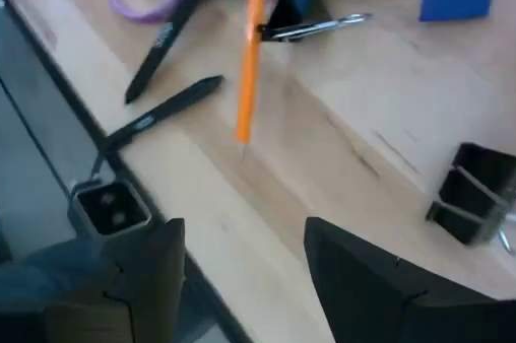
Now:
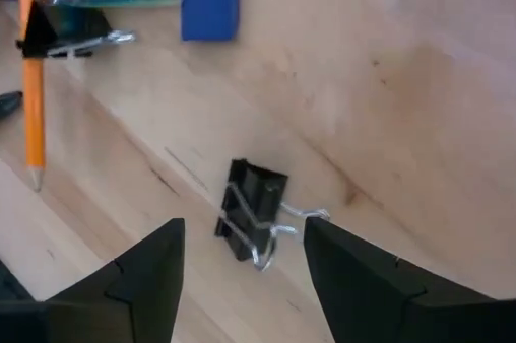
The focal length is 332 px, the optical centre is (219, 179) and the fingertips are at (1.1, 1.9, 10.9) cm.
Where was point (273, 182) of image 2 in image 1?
out of view
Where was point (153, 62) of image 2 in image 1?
[373, 45]
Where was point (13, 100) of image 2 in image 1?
[214, 85]
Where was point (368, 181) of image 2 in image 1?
out of view
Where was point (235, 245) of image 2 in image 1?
[456, 231]
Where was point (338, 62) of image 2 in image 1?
out of view
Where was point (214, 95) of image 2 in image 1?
[444, 77]
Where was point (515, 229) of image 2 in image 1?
out of view
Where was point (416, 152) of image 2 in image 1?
out of view
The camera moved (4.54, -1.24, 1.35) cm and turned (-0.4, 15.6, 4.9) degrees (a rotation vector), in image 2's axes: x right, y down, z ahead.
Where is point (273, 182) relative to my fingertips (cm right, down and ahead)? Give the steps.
In image 1: out of view, so can't triangulate
Depth by eye ≈ 11.5 cm
Right of the camera = (x − centre x) × depth / focal length = (273 − 219) × 11.5 / 332 = 1.9 cm
Down from the camera = (y − centre y) × depth / focal length = (182 − 179) × 11.5 / 332 = 0.1 cm
Offset = (right, down, depth) − fingertips = (1.9, 0.1, 11.5) − (1.1, 1.9, 10.9) = (0.8, -1.8, 0.6) cm
Is that point where the fingertips would close? maybe
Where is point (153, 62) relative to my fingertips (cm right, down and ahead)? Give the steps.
In image 1: (373, 45)
Lens distortion: small
Without the rotation = (373, 45) rotated by (0.4, -15.6, -4.9) degrees = (263, 45)
Parallax in x = 263 − 153 = 110 px
Pixels from centre = 263 − 219 = 44 px
Depth = (focal length × move right − pixels from centre × move ahead) / parallax = (332 × 4.54 − 44 × 1.35) / 110 = (1507.28 − 59.4) / 110 = 1447.88 / 110 = 13.2 cm
Right of the camera = (x − centre x) × depth / focal length = (153 − 219) × 13.2 / 332 = -2.6 cm
Down from the camera = (y − centre y) × depth / focal length = (62 − 179) × 13.2 / 332 = -4.7 cm
Offset = (right, down, depth) − fingertips = (-2.6, -4.7, 13.2) − (1.1, 1.9, 10.9) = (-3.7, -6.6, 2.3) cm
Is that point where the fingertips would close? no
